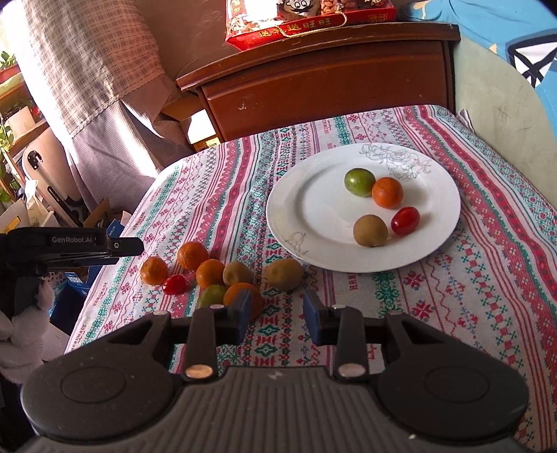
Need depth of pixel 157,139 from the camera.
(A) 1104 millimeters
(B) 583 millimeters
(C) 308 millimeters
B

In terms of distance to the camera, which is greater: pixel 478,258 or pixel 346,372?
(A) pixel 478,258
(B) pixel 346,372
A

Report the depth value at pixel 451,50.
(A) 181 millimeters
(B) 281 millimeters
B

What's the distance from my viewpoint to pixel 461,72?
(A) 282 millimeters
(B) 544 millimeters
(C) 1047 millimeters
A

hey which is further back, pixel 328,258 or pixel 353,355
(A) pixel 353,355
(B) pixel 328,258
B

